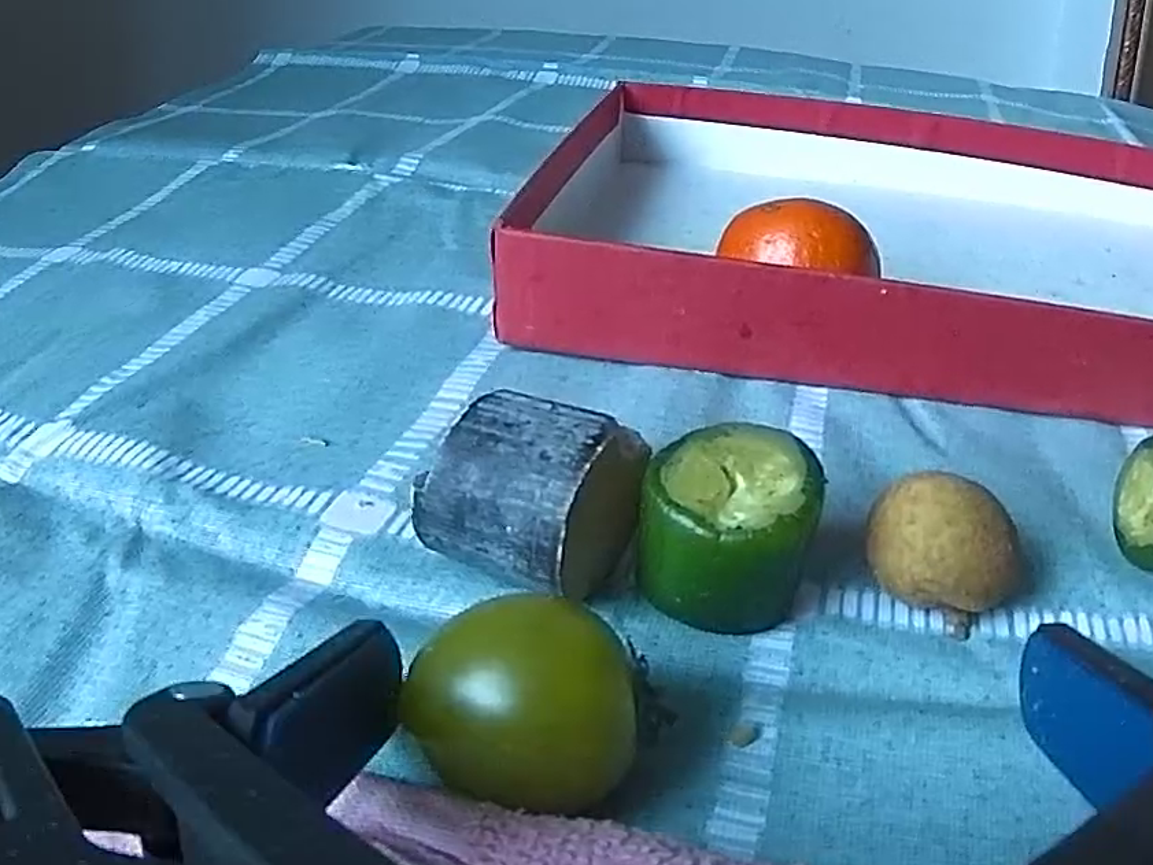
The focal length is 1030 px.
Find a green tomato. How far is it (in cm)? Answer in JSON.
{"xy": [518, 701], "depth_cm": 13.1}
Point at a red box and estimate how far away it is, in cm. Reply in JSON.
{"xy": [1020, 243], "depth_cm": 38.1}
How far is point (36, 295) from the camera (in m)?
0.284
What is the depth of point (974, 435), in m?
0.255
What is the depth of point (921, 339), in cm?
25.8
